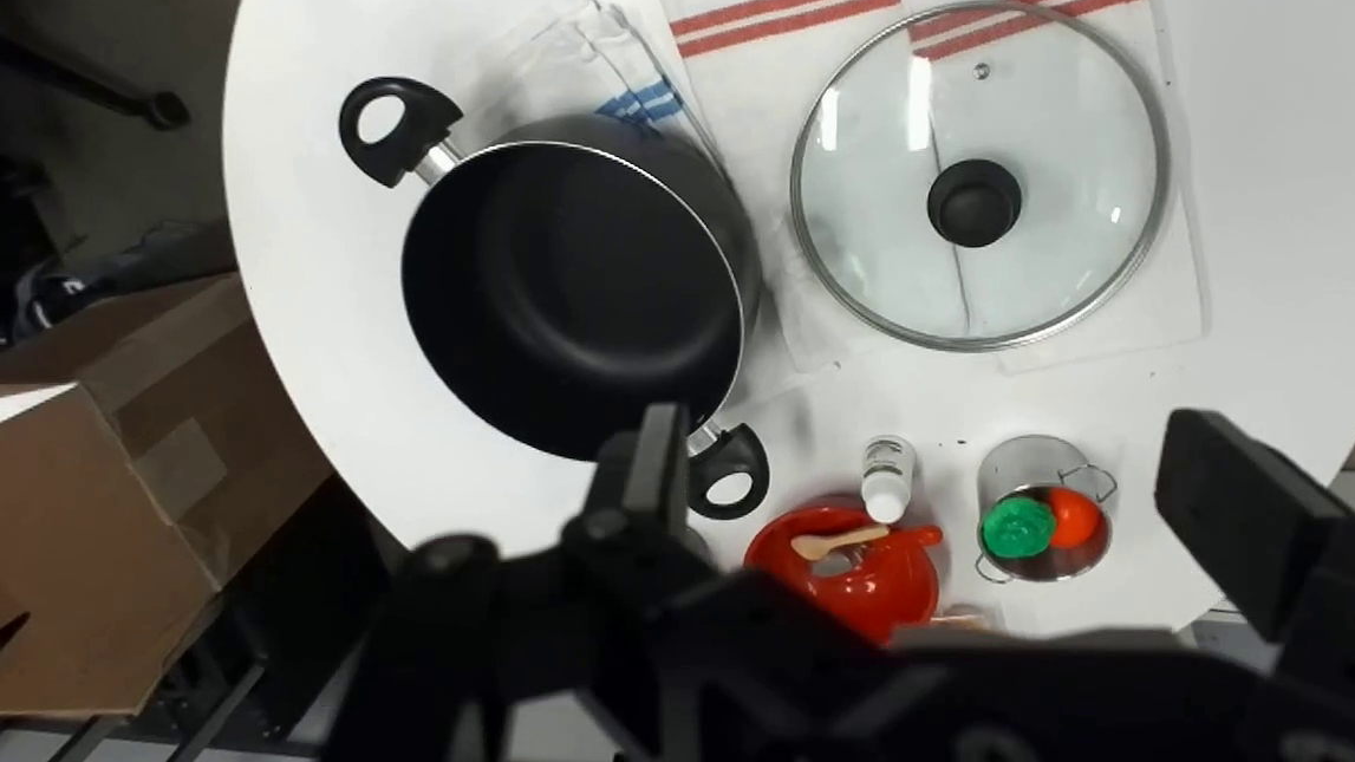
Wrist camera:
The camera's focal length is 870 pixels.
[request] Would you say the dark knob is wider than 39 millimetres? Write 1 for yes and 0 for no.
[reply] 1
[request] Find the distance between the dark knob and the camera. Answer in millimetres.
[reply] 554 millimetres.
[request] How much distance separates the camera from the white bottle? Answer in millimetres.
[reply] 688 millimetres.
